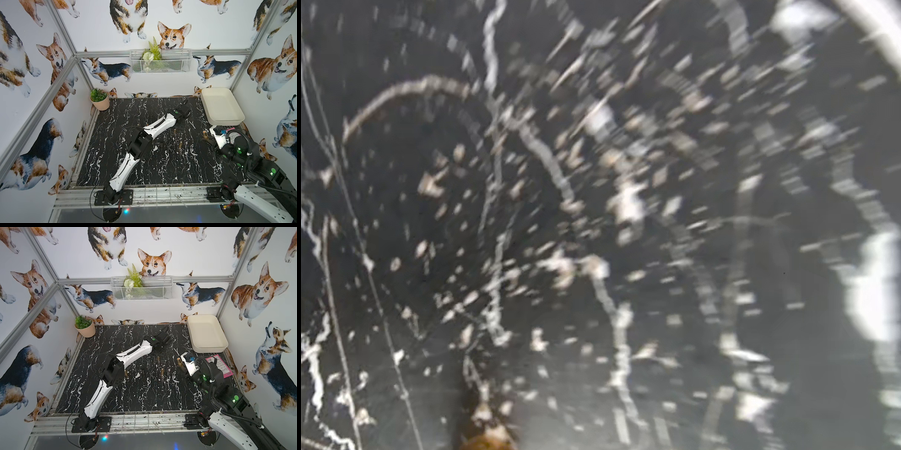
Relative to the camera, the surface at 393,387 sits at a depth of 0.140 meters.
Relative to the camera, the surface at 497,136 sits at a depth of 0.143 meters.
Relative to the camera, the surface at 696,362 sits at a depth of 0.154 meters.
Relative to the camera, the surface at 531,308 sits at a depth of 0.146 meters.
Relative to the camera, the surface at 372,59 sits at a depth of 0.137 meters.
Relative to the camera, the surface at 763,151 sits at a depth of 0.155 meters.
